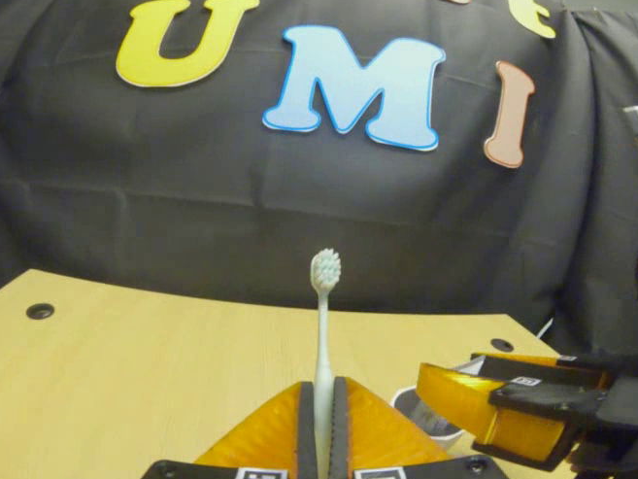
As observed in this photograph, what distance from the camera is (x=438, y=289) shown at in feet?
2.570

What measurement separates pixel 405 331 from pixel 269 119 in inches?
24.24

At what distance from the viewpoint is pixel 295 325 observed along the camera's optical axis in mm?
584

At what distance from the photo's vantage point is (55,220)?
621mm

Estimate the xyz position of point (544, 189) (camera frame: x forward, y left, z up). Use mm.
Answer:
(745, -676, 178)

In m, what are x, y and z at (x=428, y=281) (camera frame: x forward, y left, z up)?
(0.775, -0.290, -0.123)

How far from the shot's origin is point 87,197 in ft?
2.061

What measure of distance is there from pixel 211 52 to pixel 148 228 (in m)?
0.520

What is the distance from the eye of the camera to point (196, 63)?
607mm

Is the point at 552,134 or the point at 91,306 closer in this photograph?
the point at 91,306

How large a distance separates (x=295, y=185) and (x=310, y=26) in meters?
0.484

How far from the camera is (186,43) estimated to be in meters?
0.589

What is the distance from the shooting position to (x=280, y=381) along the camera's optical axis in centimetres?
40.9

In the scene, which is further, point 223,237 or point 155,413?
point 223,237

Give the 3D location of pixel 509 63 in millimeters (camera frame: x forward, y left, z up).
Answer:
(657, -567, 611)

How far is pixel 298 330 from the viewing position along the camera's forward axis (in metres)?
0.569

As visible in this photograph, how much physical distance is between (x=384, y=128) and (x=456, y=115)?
0.213 meters

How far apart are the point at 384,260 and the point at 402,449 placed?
69.4 centimetres

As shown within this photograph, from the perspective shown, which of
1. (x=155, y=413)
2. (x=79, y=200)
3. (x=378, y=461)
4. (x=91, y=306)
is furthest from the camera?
(x=79, y=200)

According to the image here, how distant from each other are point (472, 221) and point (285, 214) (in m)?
0.485

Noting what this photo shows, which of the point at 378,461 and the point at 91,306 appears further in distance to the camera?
the point at 91,306

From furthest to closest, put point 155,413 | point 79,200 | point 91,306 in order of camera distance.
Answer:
point 79,200, point 91,306, point 155,413

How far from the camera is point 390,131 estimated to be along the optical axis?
690 mm
